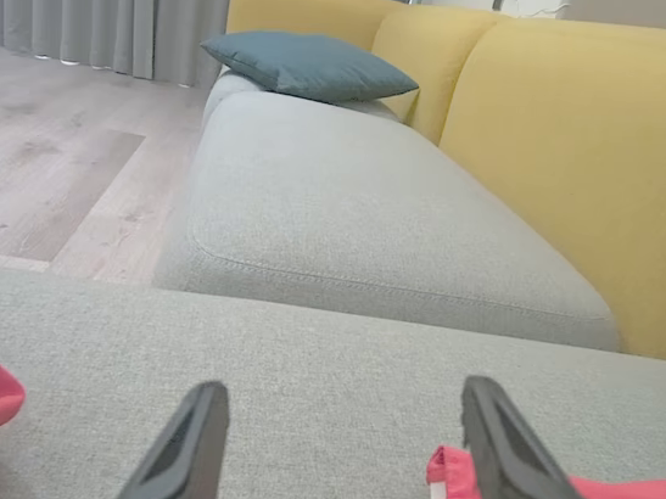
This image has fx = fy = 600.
Which of the surface at column 420, row 10 and the surface at column 537, row 385 is at the front, depth-wise?
The surface at column 537, row 385 is the nearer one.
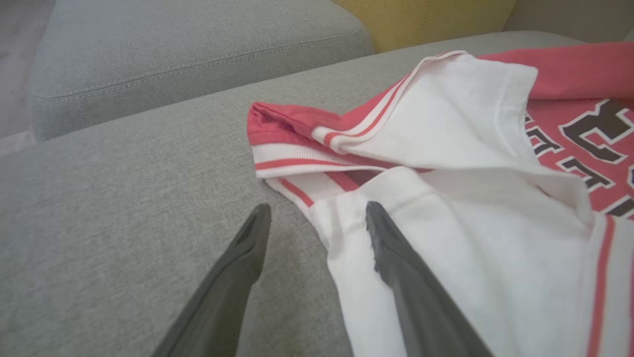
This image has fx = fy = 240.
Which of the surface at column 368, row 262 and the surface at column 365, row 161 is at the front, depth-wise?
The surface at column 368, row 262 is the nearer one.
